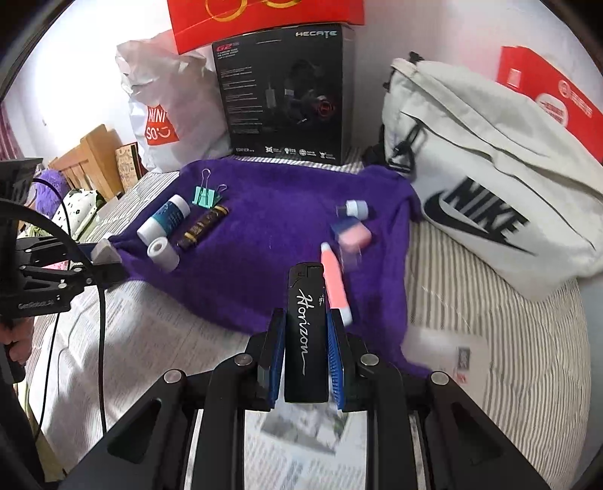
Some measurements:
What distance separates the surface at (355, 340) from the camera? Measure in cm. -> It's about 9.3cm away.
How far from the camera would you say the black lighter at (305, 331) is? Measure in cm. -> Depth: 11.3cm.
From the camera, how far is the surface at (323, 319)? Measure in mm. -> 117mm, roughly.
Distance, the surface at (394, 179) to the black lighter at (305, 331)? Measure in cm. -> Estimated: 22.0cm.
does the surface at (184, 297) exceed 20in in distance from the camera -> No.
